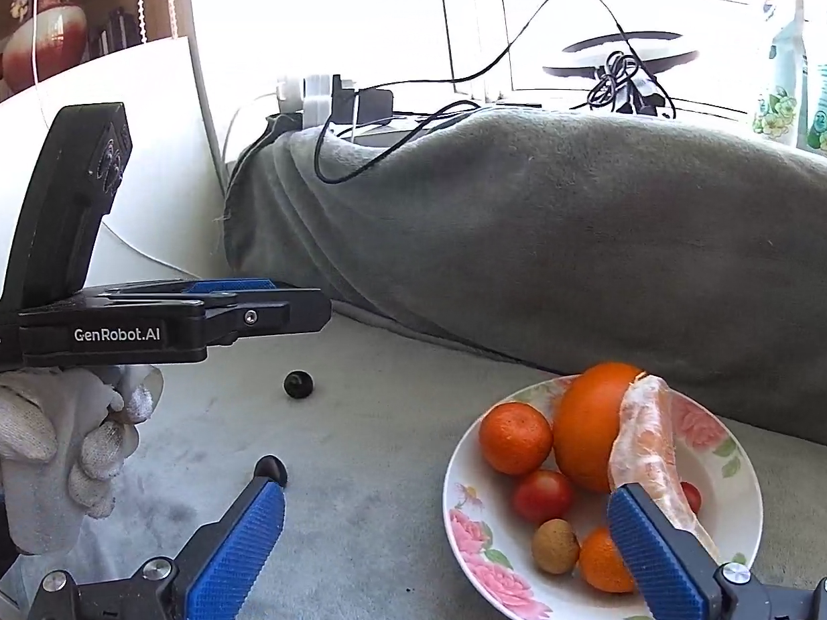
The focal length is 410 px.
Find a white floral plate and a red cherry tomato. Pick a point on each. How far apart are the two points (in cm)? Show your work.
White floral plate: pixel (486, 533), depth ≈ 19.9 cm
Red cherry tomato: pixel (542, 497), depth ≈ 20.3 cm
Difference in the image plane ≈ 3.4 cm
Depth difference = 20.3 - 19.9 = 0.4 cm
Total distance = sqrt(difference in the image plane^2 + depth difference^2) = sqrt(3.4^2 + 0.4^2) = 3.4 cm
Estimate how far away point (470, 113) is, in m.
0.25
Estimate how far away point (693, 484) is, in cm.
20.6
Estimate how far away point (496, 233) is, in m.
0.26
